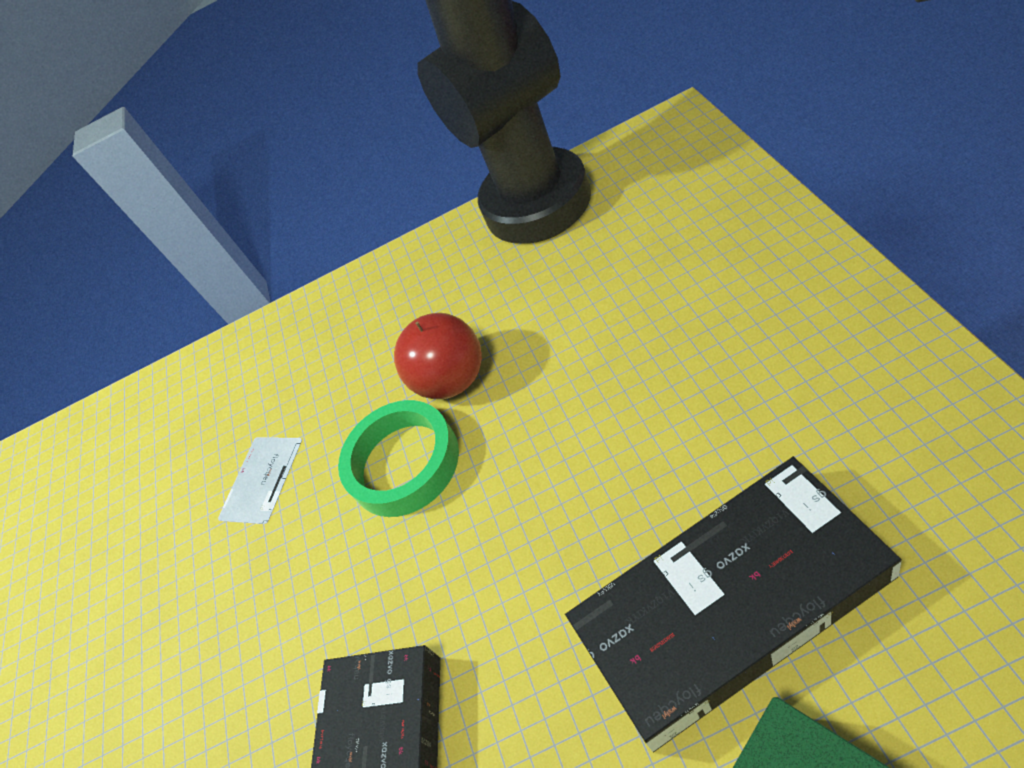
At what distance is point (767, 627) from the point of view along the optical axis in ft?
1.48

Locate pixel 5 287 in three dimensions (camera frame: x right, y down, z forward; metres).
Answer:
(-2.001, -0.381, 3.028)

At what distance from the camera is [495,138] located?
0.69 metres

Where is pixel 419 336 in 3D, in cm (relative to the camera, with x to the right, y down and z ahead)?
(-7.6, -3.9, 63.2)

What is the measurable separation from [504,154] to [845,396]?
362 millimetres

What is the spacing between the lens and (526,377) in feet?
2.17

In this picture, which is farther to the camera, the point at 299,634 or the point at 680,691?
the point at 299,634

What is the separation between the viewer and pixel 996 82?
1.99 metres

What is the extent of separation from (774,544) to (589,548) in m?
0.13

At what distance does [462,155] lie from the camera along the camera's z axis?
2566mm

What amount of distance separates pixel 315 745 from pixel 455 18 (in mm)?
531

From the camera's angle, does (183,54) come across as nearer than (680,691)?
No

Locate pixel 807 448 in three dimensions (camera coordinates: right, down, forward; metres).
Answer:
(0.209, 0.046, 0.542)

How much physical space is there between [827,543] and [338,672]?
331 millimetres

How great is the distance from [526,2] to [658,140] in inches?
101.99

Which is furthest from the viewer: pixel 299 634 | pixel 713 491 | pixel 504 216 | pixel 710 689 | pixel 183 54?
pixel 183 54

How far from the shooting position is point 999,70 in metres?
2.02

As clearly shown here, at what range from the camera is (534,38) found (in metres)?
0.64

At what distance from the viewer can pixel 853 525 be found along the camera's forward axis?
1.544 feet

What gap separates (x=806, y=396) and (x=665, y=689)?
0.24 metres

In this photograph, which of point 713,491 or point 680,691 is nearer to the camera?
point 680,691

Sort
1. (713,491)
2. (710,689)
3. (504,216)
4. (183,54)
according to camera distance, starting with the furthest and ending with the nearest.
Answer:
(183,54) → (504,216) → (713,491) → (710,689)

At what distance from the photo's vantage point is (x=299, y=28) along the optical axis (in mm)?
3603
